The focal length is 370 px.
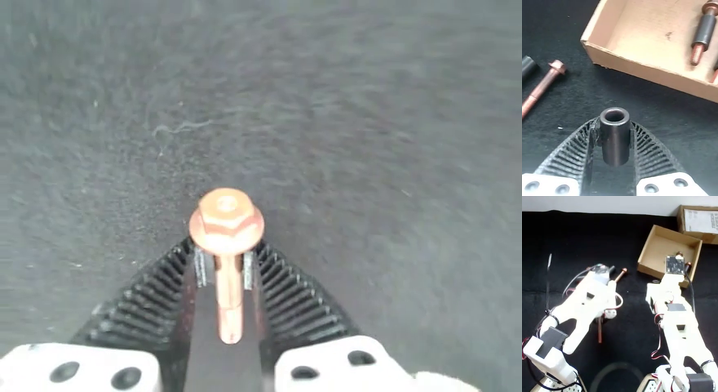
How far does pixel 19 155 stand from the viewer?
0.131 metres

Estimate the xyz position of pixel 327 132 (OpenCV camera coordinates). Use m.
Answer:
(0.023, -0.018, 0.115)

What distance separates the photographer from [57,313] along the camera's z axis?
0.599ft

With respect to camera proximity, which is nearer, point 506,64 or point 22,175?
point 506,64

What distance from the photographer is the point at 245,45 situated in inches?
4.01

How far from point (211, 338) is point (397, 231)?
0.109 m

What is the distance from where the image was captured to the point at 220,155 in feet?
0.403

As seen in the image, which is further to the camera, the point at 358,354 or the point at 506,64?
the point at 506,64

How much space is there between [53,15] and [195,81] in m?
0.042

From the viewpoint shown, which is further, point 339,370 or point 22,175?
point 22,175

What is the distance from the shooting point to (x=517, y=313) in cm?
15.8

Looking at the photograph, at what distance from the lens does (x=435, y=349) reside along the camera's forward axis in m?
0.175

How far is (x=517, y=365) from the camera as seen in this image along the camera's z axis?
0.588ft

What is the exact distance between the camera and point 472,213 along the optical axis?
130mm

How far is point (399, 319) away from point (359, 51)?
0.121 m

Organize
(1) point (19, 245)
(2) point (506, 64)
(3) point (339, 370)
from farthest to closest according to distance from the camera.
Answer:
(1) point (19, 245), (2) point (506, 64), (3) point (339, 370)

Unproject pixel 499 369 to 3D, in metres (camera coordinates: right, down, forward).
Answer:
(0.121, 0.088, 0.181)

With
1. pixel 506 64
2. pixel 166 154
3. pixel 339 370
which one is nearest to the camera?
pixel 339 370

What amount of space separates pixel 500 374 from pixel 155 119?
0.203m

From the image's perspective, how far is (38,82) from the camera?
0.114m

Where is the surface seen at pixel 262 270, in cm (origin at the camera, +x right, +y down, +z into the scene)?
(0.3, 2.4, 10.9)

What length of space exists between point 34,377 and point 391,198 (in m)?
0.112

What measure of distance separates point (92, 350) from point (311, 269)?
0.306 feet
